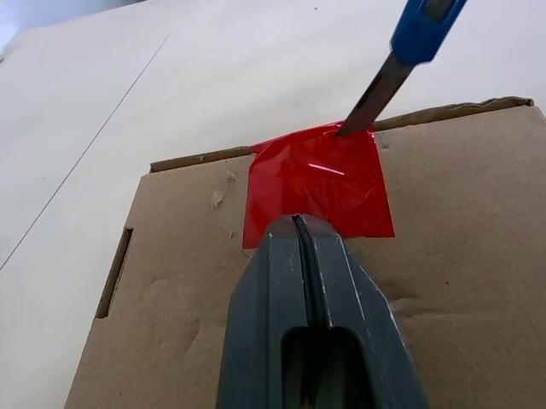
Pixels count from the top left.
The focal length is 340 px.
| can see the red tape | yep |
| depth to the surface at (334, 260) (centimeters) | 7 |
